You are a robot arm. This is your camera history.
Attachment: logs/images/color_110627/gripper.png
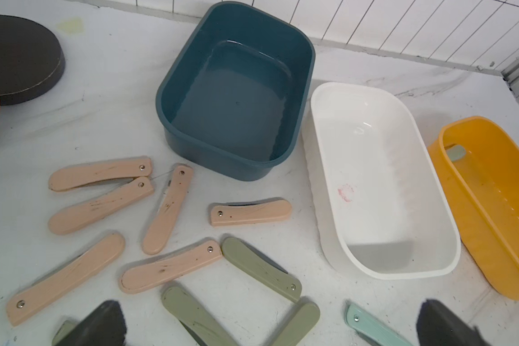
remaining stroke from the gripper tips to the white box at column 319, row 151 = 10.0in
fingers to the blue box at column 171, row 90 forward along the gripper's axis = 11.0in
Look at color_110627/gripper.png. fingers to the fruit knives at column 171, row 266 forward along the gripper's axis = 6.1in
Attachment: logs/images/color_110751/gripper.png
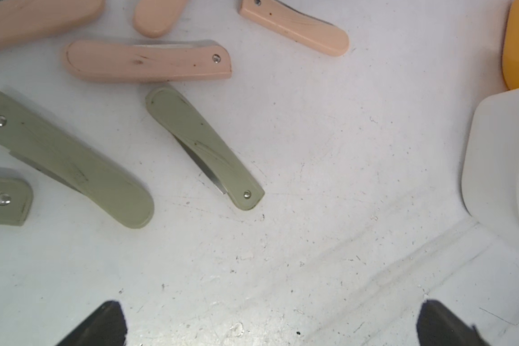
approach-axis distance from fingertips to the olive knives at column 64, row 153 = 3.2in
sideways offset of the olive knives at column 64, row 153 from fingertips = left 4.2in
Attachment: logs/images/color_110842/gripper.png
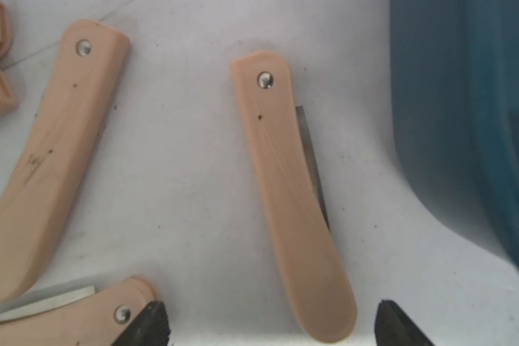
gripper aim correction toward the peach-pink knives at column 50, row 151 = left 2.8in, up 1.6in
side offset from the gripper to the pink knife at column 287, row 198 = right 0.3in
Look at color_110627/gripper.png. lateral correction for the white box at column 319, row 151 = right
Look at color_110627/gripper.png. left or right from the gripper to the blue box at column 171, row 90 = left
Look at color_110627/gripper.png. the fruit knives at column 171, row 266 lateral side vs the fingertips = left
